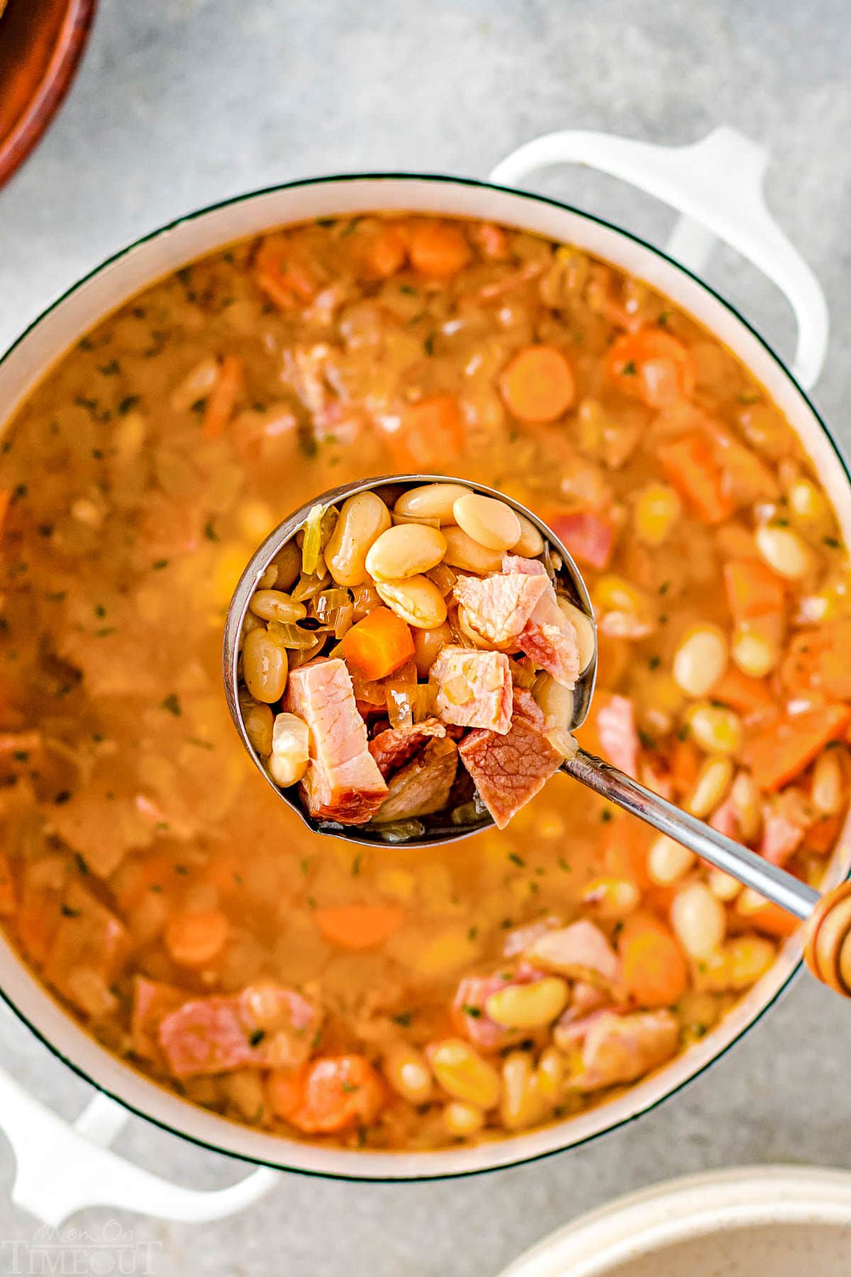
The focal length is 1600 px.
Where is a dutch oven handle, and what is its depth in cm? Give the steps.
Pixel: (705, 211)
Endpoints: (546, 134), (825, 300)
Size in the image = sqrt((825 - 546)^2 + (300 - 134)^2) = 325 px
Real size ≈ 9.4 cm
Depth = focal length * real size / size in the image = 1600 * 9.4 / 325 = 46.3 cm
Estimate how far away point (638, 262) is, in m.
0.45
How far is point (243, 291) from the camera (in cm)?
45.2
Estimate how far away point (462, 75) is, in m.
0.49
